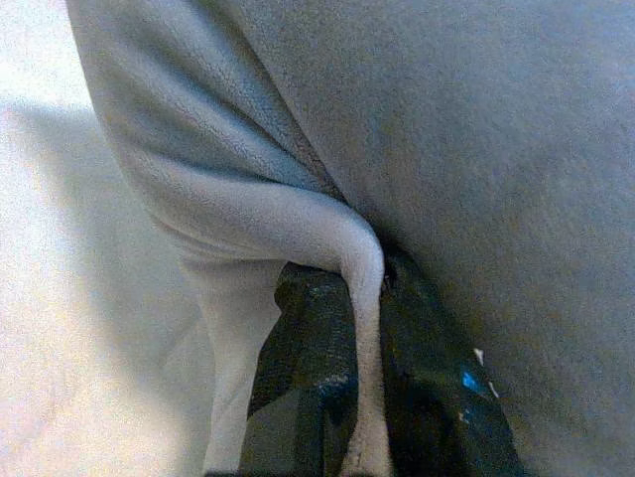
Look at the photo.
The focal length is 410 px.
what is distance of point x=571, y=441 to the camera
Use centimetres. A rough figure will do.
approx. 8 centimetres
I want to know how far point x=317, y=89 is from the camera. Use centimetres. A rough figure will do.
approx. 8 centimetres
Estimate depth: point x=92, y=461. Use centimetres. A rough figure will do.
approx. 18 centimetres
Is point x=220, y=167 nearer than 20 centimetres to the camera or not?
yep
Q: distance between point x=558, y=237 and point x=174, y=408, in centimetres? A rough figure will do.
approx. 20 centimetres
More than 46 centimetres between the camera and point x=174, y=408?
nope
